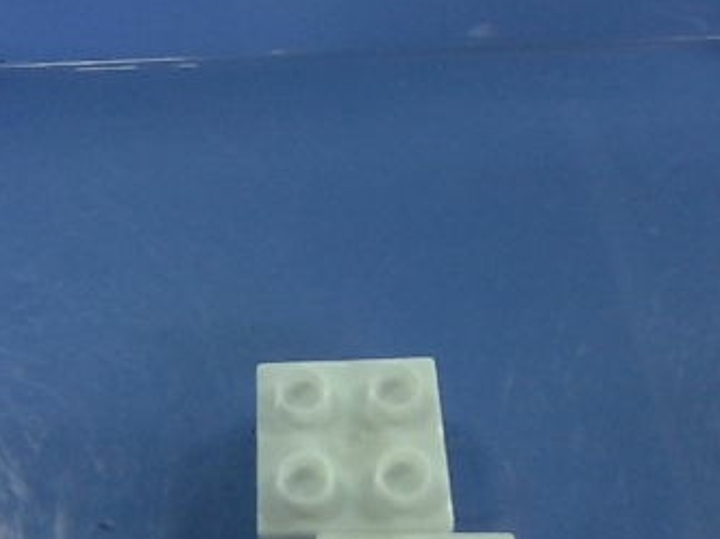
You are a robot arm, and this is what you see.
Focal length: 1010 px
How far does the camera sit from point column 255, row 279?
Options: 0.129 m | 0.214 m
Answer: 0.214 m
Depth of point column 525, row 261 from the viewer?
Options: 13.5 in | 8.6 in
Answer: 8.6 in
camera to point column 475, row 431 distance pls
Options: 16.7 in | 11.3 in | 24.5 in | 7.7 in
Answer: 7.7 in
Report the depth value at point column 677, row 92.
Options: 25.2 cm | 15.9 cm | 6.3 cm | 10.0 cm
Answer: 25.2 cm
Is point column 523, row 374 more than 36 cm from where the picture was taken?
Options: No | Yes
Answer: No
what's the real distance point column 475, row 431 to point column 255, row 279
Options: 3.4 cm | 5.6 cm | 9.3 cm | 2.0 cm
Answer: 5.6 cm
